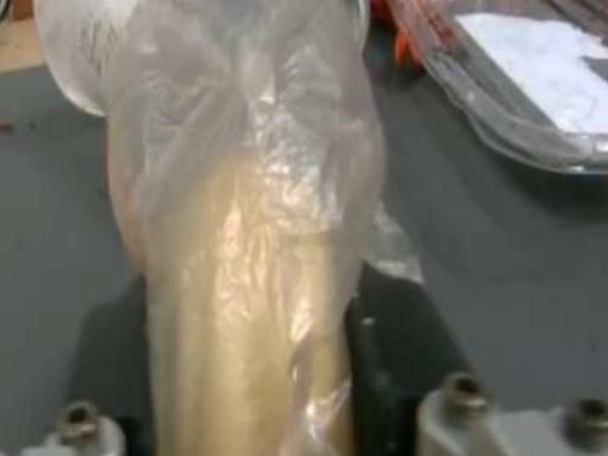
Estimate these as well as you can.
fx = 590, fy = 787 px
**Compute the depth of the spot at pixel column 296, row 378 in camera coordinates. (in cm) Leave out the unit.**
9.2

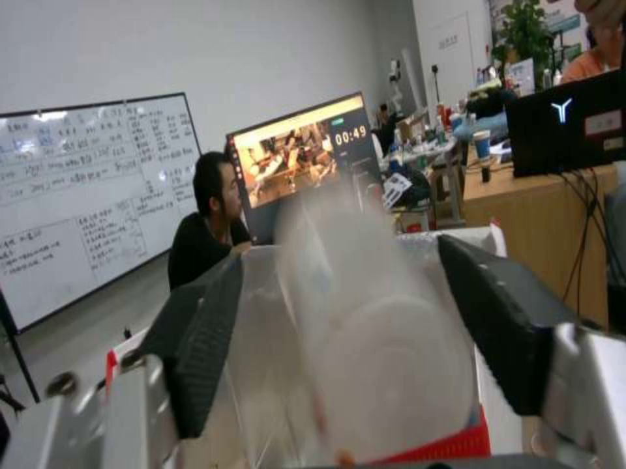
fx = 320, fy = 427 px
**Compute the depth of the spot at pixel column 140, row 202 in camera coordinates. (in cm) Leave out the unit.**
241.5

